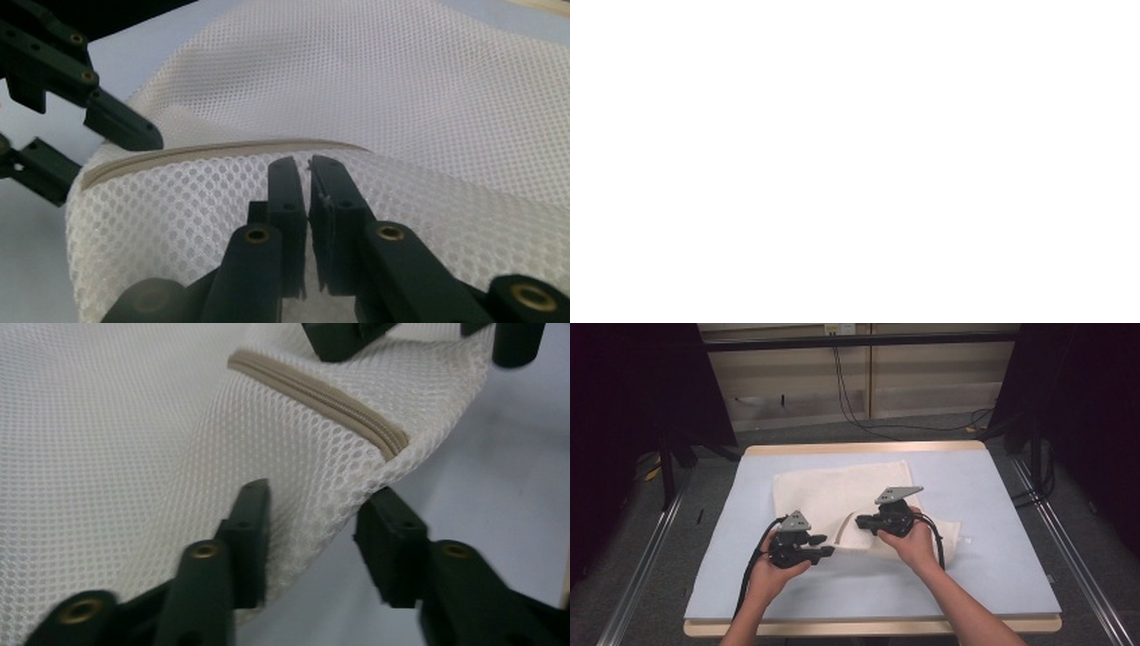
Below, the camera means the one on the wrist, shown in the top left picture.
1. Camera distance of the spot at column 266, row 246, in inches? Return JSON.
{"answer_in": 2.6}
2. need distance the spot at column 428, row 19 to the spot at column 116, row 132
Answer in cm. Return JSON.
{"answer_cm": 23.8}
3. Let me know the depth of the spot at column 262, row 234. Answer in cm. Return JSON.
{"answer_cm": 7.1}
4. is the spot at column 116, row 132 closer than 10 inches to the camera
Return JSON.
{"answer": true}
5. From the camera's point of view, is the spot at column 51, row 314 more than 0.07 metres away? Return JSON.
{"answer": true}
